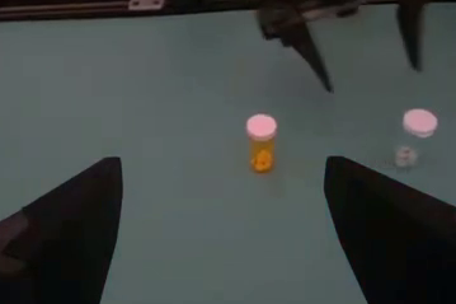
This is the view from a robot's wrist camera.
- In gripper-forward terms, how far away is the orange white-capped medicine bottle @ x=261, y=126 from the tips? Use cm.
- 24.5 cm.
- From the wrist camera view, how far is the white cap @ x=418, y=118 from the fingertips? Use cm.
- 31.2 cm.
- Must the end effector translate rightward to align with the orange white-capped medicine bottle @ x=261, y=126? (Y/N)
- Y.
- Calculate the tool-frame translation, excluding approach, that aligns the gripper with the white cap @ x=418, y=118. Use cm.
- 19.1 cm to the right, 7.7 cm down.
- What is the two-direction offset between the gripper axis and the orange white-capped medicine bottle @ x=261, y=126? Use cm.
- 5.6 cm to the right, 8.8 cm down.
